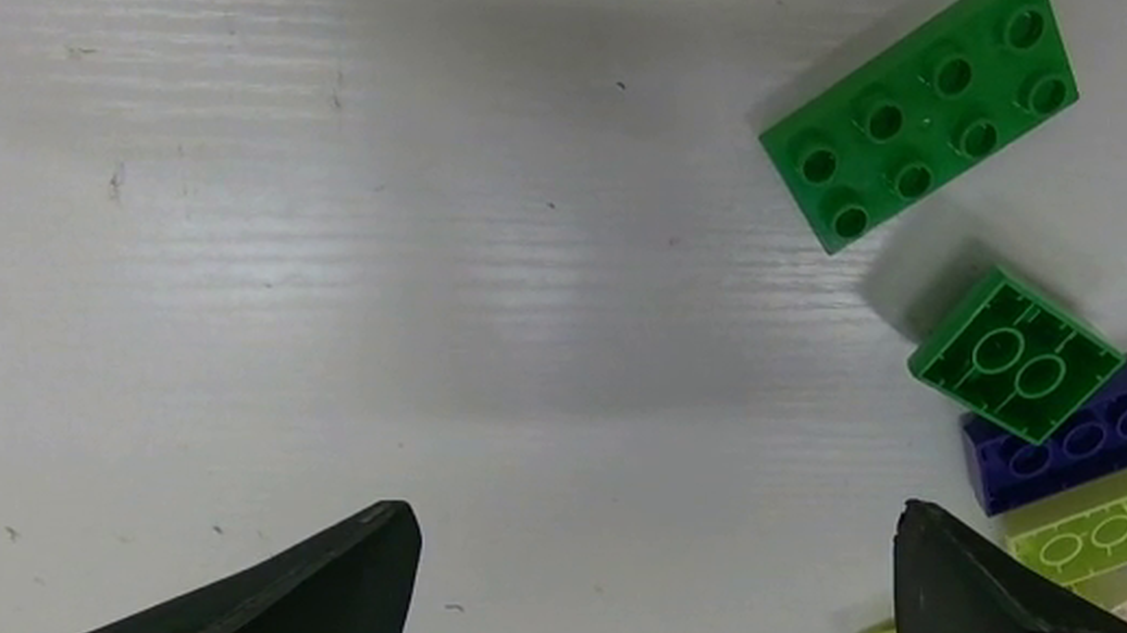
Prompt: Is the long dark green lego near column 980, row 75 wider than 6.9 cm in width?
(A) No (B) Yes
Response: A

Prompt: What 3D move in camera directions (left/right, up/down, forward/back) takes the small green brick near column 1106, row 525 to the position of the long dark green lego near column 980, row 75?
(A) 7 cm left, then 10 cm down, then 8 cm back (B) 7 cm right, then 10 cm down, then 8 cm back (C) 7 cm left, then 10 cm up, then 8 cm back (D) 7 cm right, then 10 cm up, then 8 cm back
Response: C

